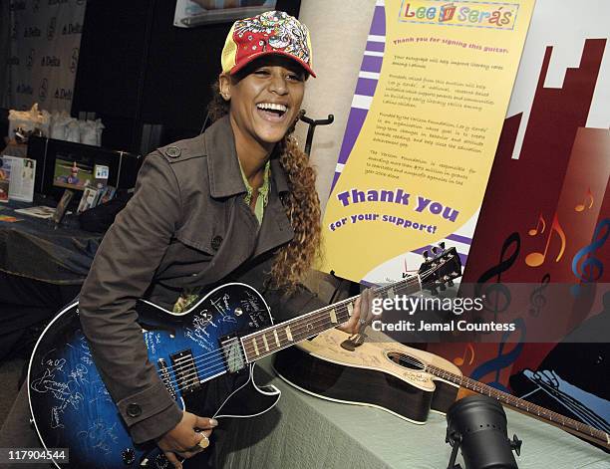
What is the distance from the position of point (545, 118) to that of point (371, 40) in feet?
2.84

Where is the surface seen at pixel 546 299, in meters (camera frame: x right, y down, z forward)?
(1.05, 0.28, 2.33)

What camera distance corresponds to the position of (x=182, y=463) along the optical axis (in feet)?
5.30

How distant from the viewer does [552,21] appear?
231 centimetres

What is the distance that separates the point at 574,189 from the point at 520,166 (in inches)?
10.4

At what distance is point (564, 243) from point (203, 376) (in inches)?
63.5

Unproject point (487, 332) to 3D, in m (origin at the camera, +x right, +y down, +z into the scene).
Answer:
(0.87, 0.46, 2.54)

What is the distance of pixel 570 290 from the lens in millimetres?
2252

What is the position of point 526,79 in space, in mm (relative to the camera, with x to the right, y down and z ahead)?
(991, -695, 2396)

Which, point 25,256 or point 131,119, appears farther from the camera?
point 131,119

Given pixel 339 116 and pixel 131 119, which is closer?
pixel 339 116

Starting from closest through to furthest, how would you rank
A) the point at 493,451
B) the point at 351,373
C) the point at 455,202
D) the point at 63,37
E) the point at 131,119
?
the point at 493,451
the point at 351,373
the point at 455,202
the point at 131,119
the point at 63,37

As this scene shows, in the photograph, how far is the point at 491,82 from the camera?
221 centimetres

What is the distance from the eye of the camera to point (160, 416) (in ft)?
4.53

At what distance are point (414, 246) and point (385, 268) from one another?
6.6 inches

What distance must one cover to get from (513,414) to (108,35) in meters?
5.58

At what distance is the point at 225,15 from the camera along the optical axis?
13.6 ft

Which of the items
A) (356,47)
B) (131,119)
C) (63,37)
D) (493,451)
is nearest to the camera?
(493,451)

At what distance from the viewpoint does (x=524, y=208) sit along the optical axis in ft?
7.91

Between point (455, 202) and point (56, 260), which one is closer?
point (455, 202)

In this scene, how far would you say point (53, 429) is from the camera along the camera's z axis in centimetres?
140

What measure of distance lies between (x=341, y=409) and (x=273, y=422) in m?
0.29

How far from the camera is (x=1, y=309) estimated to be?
3047 millimetres
